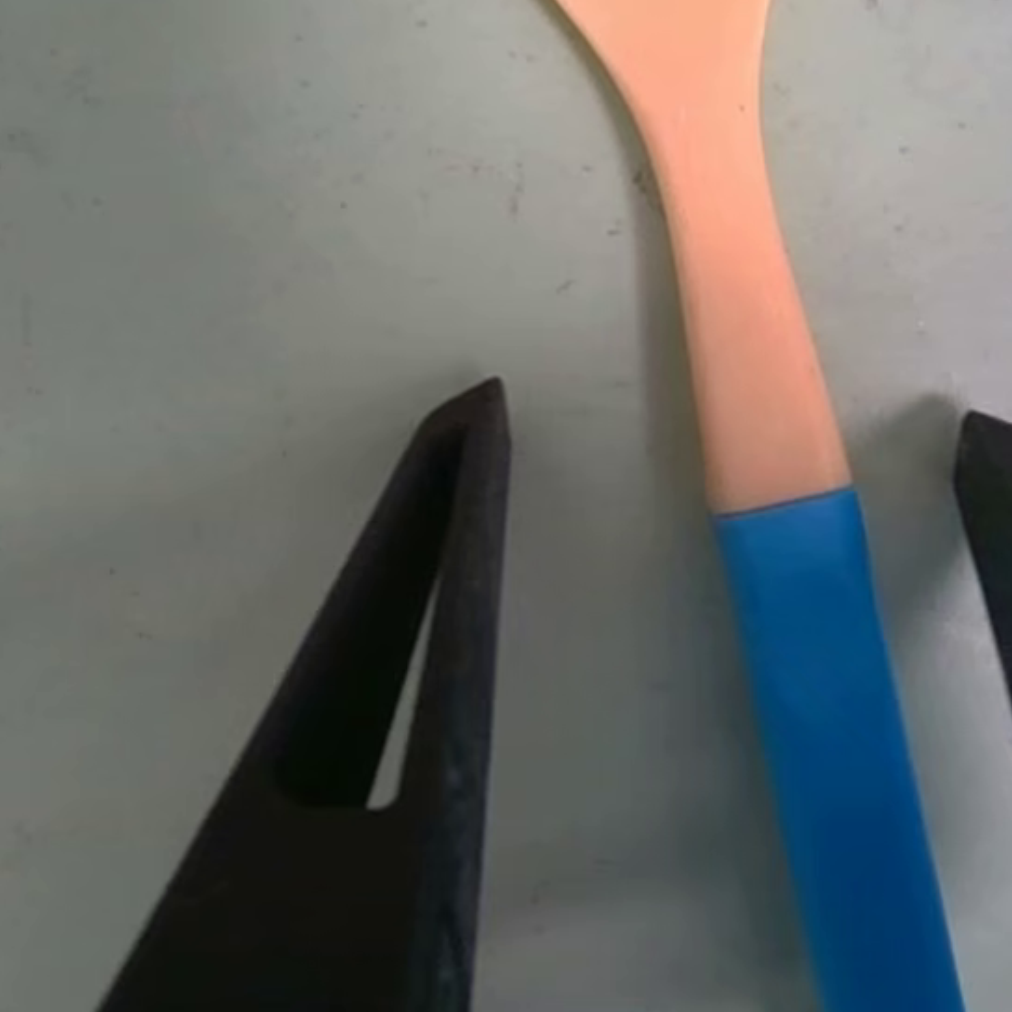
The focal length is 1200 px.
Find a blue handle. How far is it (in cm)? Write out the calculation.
Location: (798, 544)
Edges: (783, 830), (917, 802)
Apparent size = √((917 − 783)² + (830 − 802)²) = 137 px
True size ≈ 1.3 cm
Depth = focal length × true size / apparent size = 1200 × 1.3 / 137 = 11.4 cm
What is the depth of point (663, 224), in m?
0.123
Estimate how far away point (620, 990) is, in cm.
13.5
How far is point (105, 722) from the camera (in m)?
0.128
